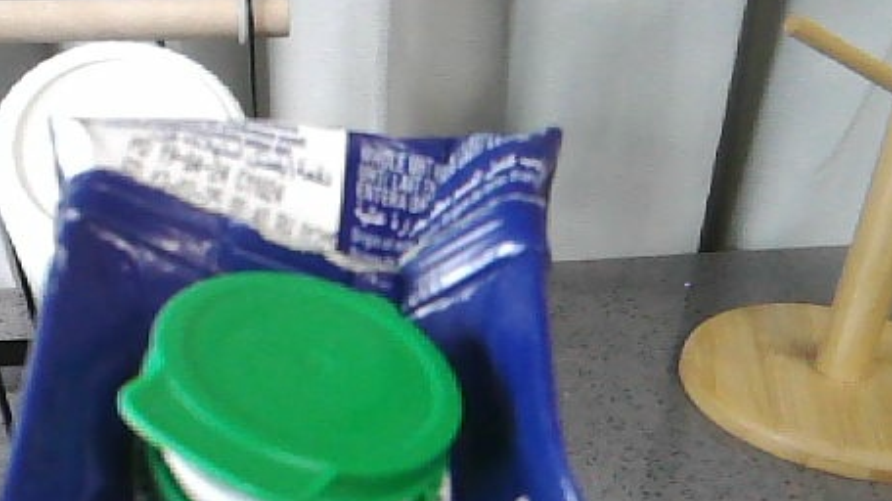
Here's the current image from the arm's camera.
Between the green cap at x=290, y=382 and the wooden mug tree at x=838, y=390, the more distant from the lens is the wooden mug tree.
